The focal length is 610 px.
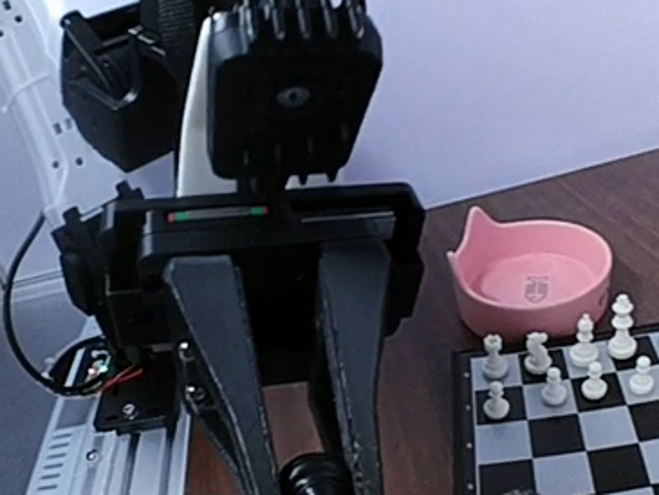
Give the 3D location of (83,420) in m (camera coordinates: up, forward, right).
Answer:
(-0.142, 0.459, -0.199)

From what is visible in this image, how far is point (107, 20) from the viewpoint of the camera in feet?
0.921

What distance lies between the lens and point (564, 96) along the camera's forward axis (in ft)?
2.252

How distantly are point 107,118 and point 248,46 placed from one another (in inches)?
6.93

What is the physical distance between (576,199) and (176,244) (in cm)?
53.4

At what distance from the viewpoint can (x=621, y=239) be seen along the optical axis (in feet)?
1.713

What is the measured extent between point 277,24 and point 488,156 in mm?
632

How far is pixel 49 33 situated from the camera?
0.288 meters

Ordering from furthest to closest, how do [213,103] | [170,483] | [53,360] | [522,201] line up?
[522,201]
[53,360]
[170,483]
[213,103]

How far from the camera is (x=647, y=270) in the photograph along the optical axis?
473 millimetres

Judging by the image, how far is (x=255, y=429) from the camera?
5.81 inches

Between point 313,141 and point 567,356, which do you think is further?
point 567,356

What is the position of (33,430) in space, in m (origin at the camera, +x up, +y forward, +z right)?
(-0.156, 0.457, -0.246)

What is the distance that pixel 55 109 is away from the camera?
408 mm

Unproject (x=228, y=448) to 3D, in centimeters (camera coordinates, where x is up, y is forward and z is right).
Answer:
(-5.8, 16.8, -2.9)

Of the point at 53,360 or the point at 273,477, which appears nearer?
the point at 273,477

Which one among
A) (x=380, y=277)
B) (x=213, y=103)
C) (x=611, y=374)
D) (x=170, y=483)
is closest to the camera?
(x=213, y=103)

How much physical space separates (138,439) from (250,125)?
37.2 cm

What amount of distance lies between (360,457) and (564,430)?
23.9 centimetres

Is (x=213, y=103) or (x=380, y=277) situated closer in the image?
(x=213, y=103)

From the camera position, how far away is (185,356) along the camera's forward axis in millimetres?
182

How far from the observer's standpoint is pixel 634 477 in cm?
29.1

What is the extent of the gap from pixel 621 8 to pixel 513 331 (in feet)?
1.543
